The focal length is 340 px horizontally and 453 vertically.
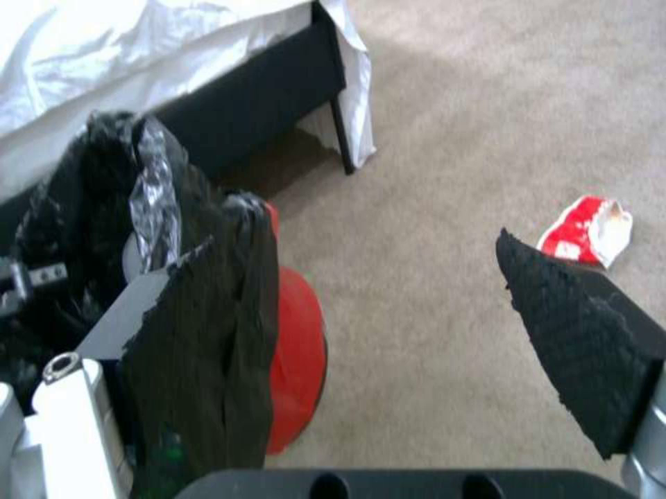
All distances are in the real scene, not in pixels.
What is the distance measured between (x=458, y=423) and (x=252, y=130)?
65.7 centimetres

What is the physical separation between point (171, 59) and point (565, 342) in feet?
2.69

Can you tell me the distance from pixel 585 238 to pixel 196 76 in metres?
0.82

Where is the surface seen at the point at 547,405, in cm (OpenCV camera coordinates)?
(31.7, 17.2, 49.7)

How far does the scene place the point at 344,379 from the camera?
24.42 inches

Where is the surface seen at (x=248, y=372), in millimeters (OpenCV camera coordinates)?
(-66, 71, 262)

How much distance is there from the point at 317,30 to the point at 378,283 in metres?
0.48

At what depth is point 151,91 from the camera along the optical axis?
2.373 feet

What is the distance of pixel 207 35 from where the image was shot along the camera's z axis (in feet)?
2.39

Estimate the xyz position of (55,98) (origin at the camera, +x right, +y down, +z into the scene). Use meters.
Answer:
(-0.530, -0.219, 0.643)

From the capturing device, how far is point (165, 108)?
0.74 m

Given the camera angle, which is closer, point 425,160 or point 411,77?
point 425,160

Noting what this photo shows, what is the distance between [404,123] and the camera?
1099mm

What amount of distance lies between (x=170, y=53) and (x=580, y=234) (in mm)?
855

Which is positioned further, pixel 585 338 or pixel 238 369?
pixel 238 369

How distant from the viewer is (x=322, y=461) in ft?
1.80

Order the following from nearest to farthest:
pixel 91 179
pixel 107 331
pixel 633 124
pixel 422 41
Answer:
pixel 107 331
pixel 91 179
pixel 633 124
pixel 422 41

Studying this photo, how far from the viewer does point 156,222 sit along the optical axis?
24.2 cm

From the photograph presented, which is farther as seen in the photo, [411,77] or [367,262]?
[411,77]

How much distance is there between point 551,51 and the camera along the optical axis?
110.1 cm

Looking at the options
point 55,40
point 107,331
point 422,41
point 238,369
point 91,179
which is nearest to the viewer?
point 107,331

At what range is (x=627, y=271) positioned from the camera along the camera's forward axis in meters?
0.58

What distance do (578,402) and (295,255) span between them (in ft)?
2.61
